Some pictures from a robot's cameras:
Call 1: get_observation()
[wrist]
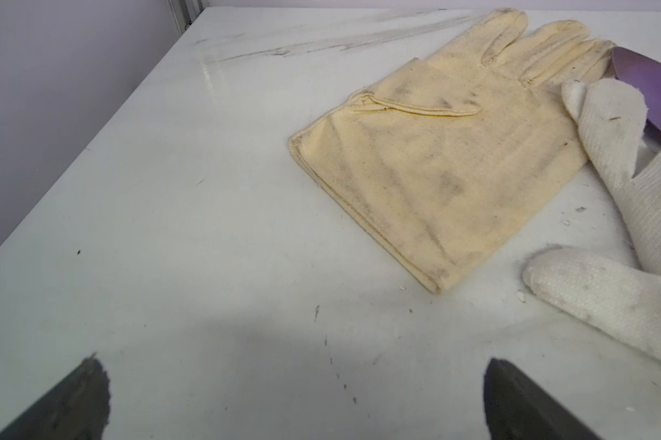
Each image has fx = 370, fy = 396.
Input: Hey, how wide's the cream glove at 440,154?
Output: 0.14 metres
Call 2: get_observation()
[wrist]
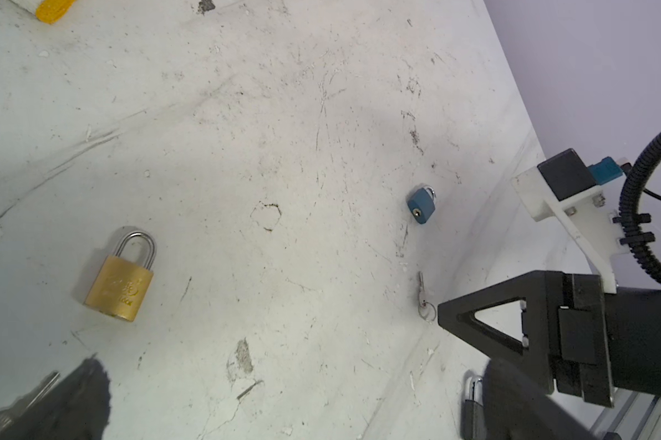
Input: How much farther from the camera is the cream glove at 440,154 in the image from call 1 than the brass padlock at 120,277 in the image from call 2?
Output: 0.05 metres
